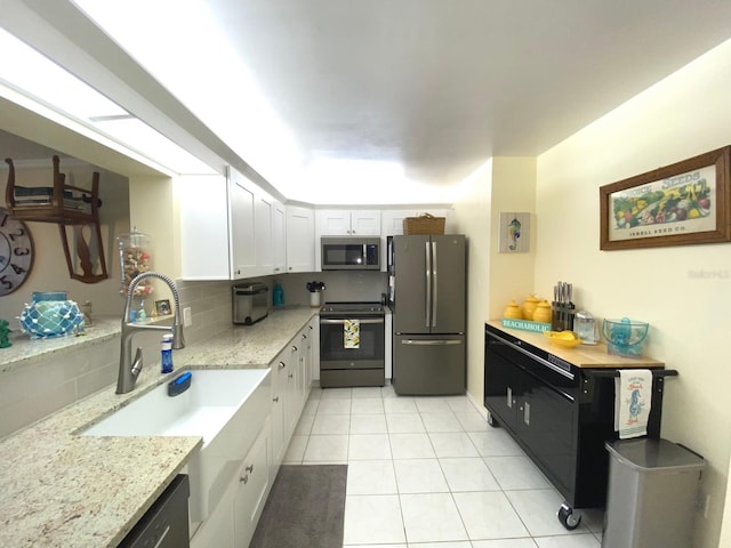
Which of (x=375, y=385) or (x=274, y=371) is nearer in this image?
(x=274, y=371)

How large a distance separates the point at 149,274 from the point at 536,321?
8.44 ft

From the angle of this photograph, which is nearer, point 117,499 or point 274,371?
point 117,499

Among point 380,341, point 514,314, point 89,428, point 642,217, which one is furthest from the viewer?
point 380,341

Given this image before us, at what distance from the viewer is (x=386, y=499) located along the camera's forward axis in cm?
184

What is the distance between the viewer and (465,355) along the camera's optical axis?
3244 millimetres

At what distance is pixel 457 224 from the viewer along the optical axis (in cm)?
364

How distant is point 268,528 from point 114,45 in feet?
7.48

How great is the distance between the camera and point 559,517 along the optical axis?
5.52ft

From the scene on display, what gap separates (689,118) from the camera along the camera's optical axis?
1.42m

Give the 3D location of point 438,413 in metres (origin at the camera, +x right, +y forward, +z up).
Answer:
(0.71, 2.88, -1.38)

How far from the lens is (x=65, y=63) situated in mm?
882

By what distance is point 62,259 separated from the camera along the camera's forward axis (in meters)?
2.18

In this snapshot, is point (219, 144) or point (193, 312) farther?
point (193, 312)

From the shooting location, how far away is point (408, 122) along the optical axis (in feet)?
6.49

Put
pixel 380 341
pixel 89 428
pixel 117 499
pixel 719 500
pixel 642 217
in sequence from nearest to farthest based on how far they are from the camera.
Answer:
pixel 117 499 → pixel 89 428 → pixel 719 500 → pixel 642 217 → pixel 380 341

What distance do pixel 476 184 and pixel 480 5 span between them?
2074 mm

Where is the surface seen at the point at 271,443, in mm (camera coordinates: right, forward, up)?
(-584, 1816, -1052)

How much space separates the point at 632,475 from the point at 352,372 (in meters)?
2.54

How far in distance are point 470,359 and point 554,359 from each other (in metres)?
1.52

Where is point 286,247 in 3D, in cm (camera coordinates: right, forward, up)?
(-91, 337, 31)

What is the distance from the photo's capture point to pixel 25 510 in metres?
0.70

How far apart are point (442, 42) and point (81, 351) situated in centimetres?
207
